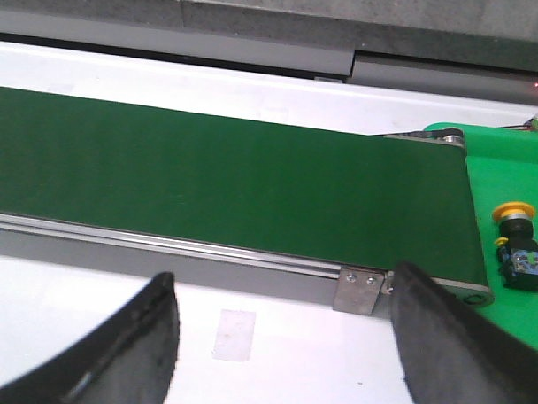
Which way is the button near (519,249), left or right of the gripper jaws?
right

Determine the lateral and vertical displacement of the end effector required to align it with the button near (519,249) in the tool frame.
right: 0.209 m / down: 0.124 m

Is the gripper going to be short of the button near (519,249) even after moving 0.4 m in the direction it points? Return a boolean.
false

